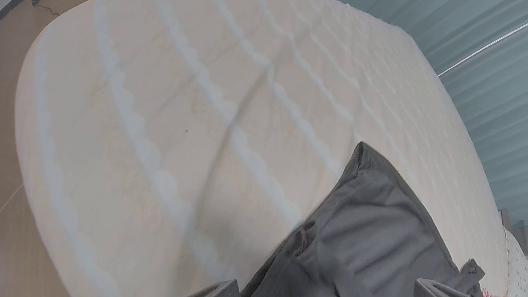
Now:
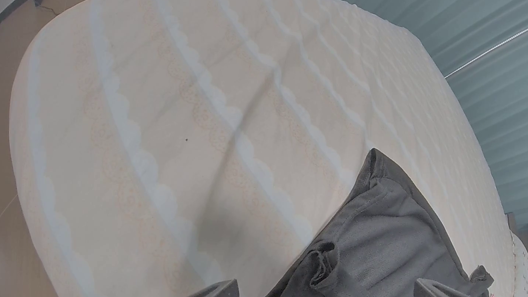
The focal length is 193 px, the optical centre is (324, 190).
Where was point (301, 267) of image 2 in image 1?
[287, 246]
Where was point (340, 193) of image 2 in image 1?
[329, 182]
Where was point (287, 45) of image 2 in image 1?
[280, 44]
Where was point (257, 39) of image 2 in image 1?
[251, 38]
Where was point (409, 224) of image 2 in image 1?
[396, 214]
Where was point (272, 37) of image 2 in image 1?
[266, 37]
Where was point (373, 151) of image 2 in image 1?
[361, 144]
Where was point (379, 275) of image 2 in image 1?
[366, 260]
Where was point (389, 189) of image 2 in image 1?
[375, 178]
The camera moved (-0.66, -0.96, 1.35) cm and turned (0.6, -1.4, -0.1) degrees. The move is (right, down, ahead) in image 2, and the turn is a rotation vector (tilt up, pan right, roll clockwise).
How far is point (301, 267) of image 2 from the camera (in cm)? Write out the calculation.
In image 1: (287, 246)
Lens distortion: small
With the camera's turn undone = (287, 246) rotated by (-0.6, 1.4, 0.1) degrees = (292, 248)
Shift in y = 248 - 267 = -19 px
Pixels from centre = 248 - 190 = 58 px
Depth = (focal length * move down - pixels from centre * move ahead) / shift = (193 * (-0.96) - 58 * 1.35) / (-19) = (-185.28 - 78.3) / (-19) = -263.58 / (-19) = 13.9 cm
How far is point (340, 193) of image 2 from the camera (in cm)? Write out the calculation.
In image 1: (329, 182)
Lens distortion: small
With the camera's turn undone = (329, 182) rotated by (-0.6, 1.4, 0.1) degrees = (334, 184)
Shift in y = 184 - 193 = -9 px, too small to triangulate
Depth by eye: about 19.7 cm
